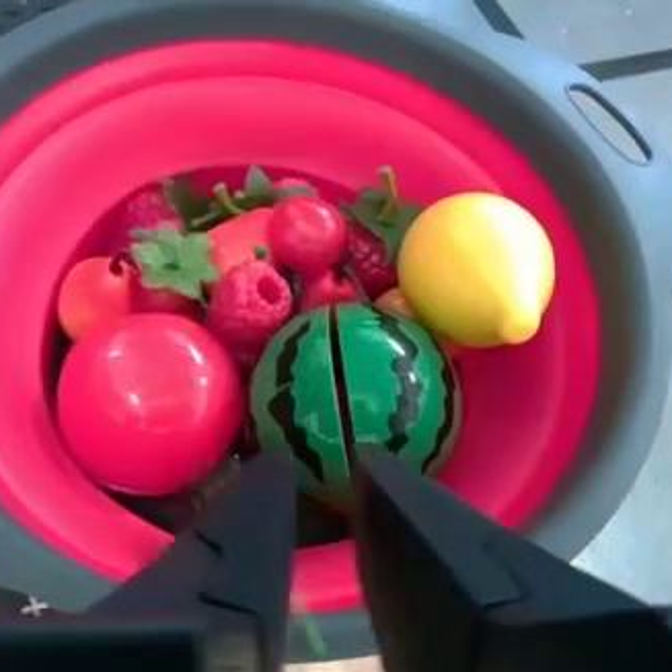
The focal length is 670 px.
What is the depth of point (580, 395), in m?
0.175
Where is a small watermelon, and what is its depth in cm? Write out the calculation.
Pixel: (354, 397)
Endpoints: (253, 431), (449, 363)
Size in the image = sqrt((449 - 253)**2 + (431 - 363)**2) = 207 px
Actual size ~ 5.6 cm
Distance from the camera = focal length * actual size / size in the image = 670 * 5.6 / 207 = 18.1 cm
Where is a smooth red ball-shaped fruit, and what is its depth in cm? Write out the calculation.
Pixel: (146, 403)
Endpoints: (56, 403), (241, 403)
Size in the image = 241 - 56 = 185 px
Actual size ~ 5.2 cm
Distance from the camera = focal length * actual size / size in the image = 670 * 5.2 / 185 = 18.8 cm
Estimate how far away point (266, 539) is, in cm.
7.2
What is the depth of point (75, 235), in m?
0.219
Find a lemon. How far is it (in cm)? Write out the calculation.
Pixel: (477, 270)
Endpoints: (397, 271), (555, 271)
Size in the image = 555 - 397 = 158 px
Actual size ~ 4.3 cm
Distance from the camera = focal length * actual size / size in the image = 670 * 4.3 / 158 = 18.2 cm
